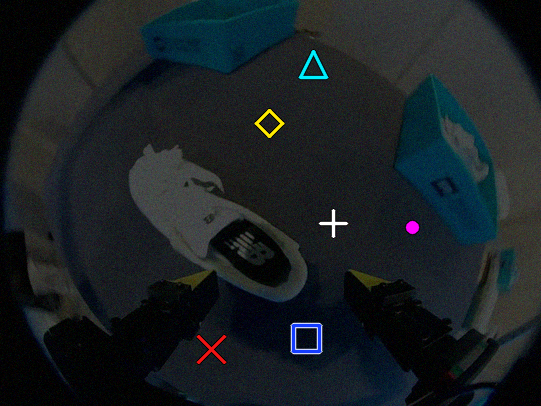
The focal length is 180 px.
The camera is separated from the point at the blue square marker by 23.5 cm.
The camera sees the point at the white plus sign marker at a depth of 27.3 cm.
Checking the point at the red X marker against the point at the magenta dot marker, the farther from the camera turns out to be the point at the magenta dot marker.
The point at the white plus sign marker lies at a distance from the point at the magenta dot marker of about 19.2 cm.
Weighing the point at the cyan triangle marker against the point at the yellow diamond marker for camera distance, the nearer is the point at the yellow diamond marker.
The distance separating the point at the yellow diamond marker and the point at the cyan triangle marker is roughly 24.1 cm.
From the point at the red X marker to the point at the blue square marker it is 16.0 cm.
